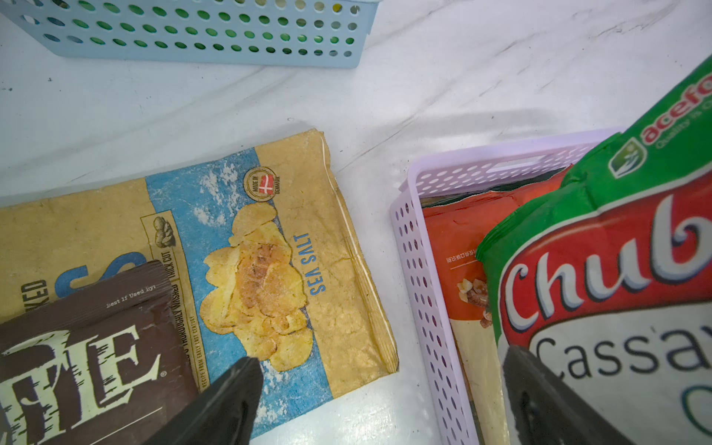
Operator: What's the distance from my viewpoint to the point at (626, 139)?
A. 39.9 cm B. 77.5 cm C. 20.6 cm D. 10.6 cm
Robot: D.
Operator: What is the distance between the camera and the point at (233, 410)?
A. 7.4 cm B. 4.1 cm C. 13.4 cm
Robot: A.
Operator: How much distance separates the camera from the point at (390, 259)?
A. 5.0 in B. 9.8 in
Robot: B.
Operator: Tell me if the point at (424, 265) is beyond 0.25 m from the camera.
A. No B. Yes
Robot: A.
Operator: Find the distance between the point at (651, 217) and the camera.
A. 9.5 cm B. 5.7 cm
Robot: A.
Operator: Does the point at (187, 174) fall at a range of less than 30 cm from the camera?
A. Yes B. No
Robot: A.
